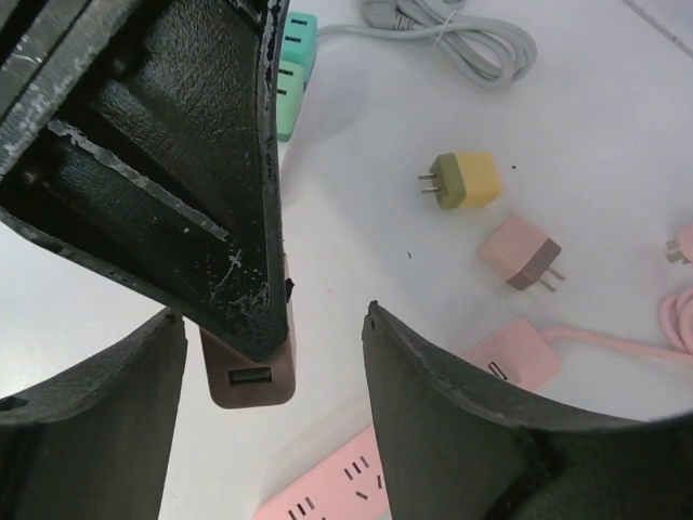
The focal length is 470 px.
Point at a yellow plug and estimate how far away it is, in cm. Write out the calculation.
Position in the image: (465, 180)
Endpoints: (430, 182), (499, 177)
Apparent size = sqrt((499 - 430)^2 + (182 - 177)^2) = 69 px
Physical size: about 5.3 cm
Distance from the camera = focal length * physical size / apparent size = 470 * 5.3 / 69 = 36.1 cm
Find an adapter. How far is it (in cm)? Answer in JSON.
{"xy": [250, 381], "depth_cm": 13.5}
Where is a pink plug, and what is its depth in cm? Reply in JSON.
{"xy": [522, 252], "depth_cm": 34.9}
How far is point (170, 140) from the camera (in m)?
0.10
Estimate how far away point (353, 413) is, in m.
0.33
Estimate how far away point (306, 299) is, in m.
0.36
